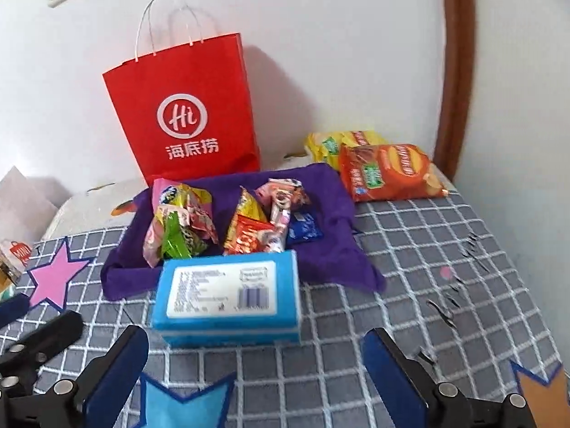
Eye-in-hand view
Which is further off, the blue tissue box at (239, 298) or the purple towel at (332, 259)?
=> The purple towel
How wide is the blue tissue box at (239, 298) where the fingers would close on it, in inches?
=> 3.8 in
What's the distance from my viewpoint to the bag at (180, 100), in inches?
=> 15.4 in
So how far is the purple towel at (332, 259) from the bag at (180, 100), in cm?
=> 33.4 cm
